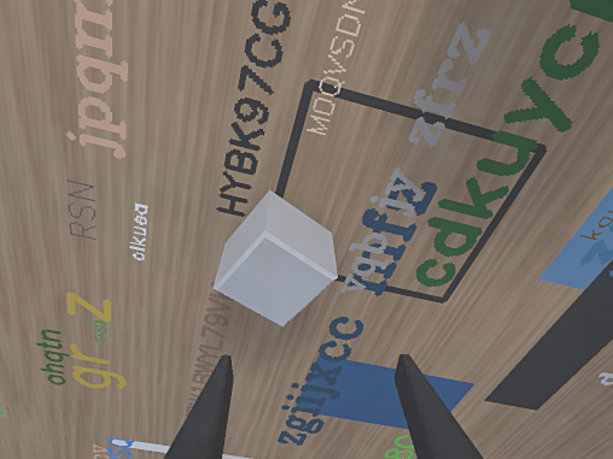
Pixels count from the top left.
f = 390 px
Query: How long would a straight line from pixel column 326, row 398 to the cube at column 276, row 260 be? I need it in mm.
Result: ~132 mm
Query: What's the depth of the cube at column 276, row 260 in this frame? I need it in mm.
Result: Estimated at 132 mm.
Query: Find which of pixel column 326, row 398 and pixel column 249, row 455 lies farther from the camera.
Result: The more distant is pixel column 249, row 455.
Query: i need the depth for pixel column 177, row 300
I need it in mm.
Result: It's roughly 184 mm from the lens.
